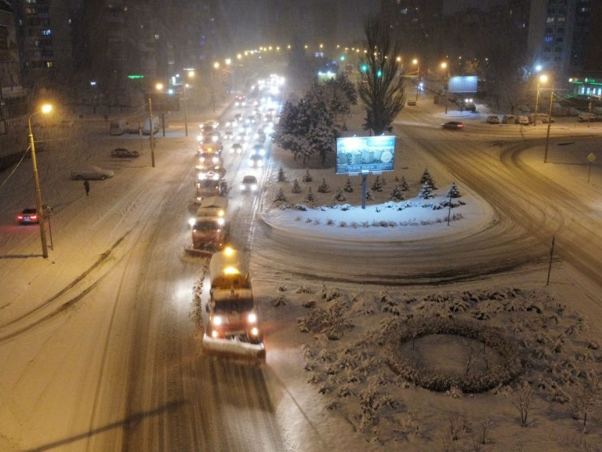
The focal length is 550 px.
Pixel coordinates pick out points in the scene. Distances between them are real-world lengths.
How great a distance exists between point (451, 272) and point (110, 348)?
13.2 metres

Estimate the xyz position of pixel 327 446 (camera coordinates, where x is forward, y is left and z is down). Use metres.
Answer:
(11.45, -0.54, 4.58)

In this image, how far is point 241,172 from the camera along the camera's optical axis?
43.4 metres

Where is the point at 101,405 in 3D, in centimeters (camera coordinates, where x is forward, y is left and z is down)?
(1274, 464, 417)

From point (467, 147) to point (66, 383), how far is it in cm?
4625

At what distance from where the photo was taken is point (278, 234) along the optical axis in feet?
89.1

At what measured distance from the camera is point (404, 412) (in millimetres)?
12660

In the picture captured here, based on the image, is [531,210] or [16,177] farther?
[16,177]

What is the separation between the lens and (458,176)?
131 feet

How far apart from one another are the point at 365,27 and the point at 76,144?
32.6 meters

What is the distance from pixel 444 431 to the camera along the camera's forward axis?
1189cm

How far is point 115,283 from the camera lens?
20.7m

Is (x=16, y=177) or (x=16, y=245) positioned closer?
(x=16, y=245)

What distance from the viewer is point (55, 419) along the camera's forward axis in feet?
40.1

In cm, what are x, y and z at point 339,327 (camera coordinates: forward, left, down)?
(1685, -118, 310)

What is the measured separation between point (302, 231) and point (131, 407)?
15762 millimetres

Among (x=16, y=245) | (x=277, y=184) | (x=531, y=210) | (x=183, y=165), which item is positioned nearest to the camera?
(x=16, y=245)

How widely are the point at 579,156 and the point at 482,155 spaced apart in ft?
26.0

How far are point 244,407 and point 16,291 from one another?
11882 millimetres

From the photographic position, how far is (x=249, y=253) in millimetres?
24215

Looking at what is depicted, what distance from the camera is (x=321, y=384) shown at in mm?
13636

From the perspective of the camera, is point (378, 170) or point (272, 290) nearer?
point (272, 290)

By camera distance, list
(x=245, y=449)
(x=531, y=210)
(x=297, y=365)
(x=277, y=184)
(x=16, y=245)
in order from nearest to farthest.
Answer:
(x=245, y=449), (x=297, y=365), (x=16, y=245), (x=531, y=210), (x=277, y=184)
